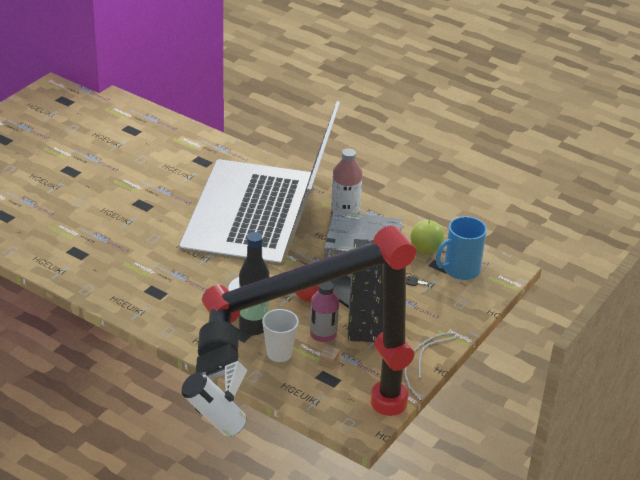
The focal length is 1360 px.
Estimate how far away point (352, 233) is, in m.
2.966
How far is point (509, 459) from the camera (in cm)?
366.0
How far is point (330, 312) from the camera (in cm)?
271.5
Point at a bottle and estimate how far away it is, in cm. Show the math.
Pixel: (347, 184)
Edges: (345, 211), (349, 148)
Span in the image = sqrt((349 - 345)**2 + (211 - 148)**2) = 63 px
Actual span ~ 14.7 cm
Distance = focal length * actual span / span in the image = 1360 * 14.7 / 63 = 317.3 cm
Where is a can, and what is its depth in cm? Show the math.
Pixel: (213, 404)
Edges: (203, 415), (224, 394)
Span in the image = sqrt((224 - 203)**2 + (415 - 394)**2) = 30 px
Actual span ~ 5.2 cm
Distance = focal length * actual span / span in the image = 1360 * 5.2 / 30 = 235.7 cm
